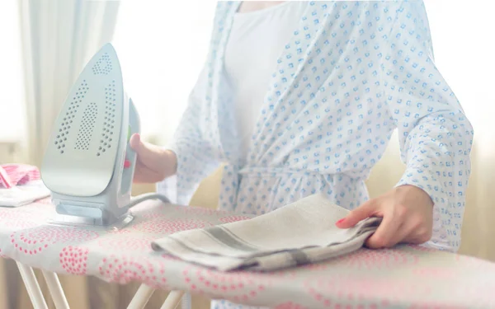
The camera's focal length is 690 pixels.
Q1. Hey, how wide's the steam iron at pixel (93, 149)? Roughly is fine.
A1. 14cm

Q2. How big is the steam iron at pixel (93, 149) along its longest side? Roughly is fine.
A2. 28cm

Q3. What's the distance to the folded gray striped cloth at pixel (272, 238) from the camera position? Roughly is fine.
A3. 94cm

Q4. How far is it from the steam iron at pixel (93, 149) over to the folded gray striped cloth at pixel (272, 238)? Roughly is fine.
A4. 33cm

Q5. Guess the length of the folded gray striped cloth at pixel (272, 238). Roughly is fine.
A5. 30cm

